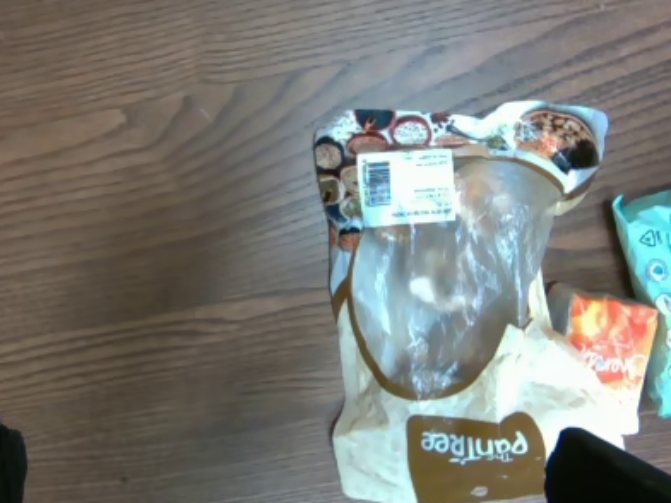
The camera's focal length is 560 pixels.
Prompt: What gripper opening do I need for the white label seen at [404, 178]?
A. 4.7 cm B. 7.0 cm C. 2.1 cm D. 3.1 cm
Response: A.

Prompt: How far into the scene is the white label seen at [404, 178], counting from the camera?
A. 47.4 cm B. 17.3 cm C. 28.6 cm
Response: C.

